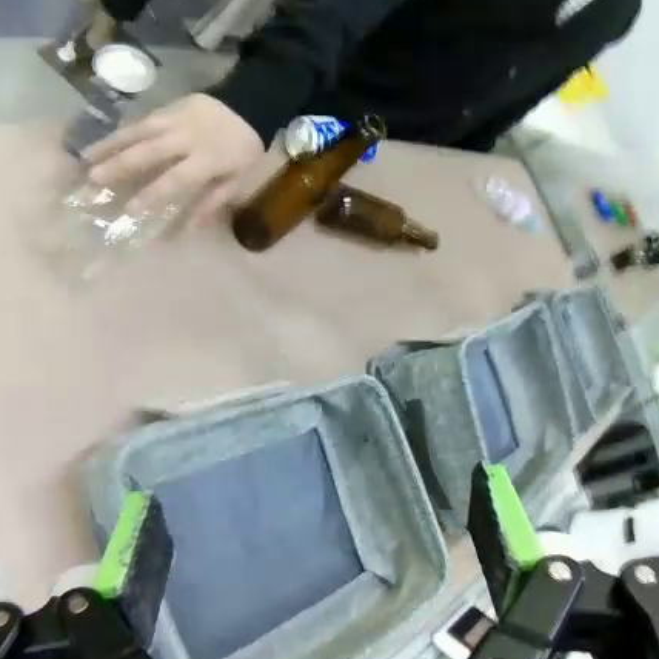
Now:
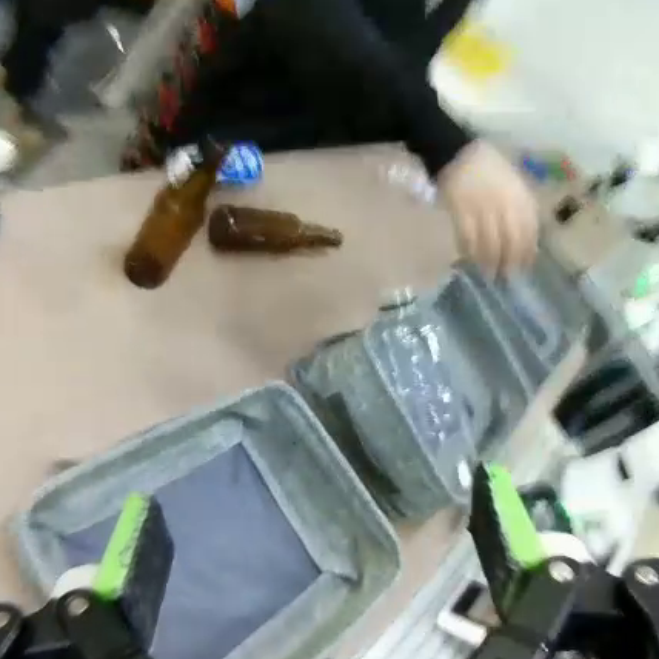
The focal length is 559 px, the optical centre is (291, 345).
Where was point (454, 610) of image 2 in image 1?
[452, 631]
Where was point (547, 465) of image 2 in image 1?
[557, 510]
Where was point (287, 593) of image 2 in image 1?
[329, 585]
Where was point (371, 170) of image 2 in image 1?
[471, 179]
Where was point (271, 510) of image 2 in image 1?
[331, 500]
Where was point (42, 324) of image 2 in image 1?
[145, 263]
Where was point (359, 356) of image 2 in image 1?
[449, 369]
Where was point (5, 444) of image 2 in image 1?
[88, 381]
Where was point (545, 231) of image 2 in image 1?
[602, 276]
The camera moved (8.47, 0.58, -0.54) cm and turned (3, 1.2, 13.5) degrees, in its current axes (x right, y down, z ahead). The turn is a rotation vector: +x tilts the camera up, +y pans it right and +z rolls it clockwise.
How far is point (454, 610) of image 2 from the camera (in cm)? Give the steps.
Match in image 1: (452, 631)
Lens distortion: too large to triangulate
Depth by eye ≈ 72.1 cm
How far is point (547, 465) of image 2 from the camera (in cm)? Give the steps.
Match in image 1: (557, 510)
Lens distortion: too large to triangulate
Depth by eye ≈ 103.7 cm
